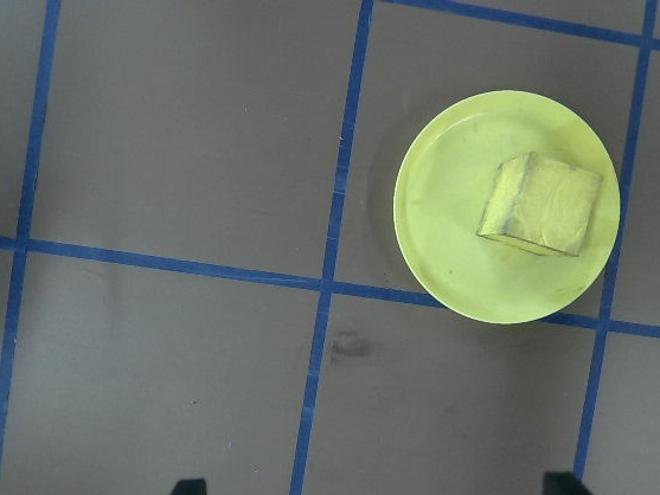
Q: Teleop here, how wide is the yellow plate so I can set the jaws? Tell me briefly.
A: The yellow plate: about 18.5 cm.
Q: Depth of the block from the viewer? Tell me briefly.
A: 39.4 cm.
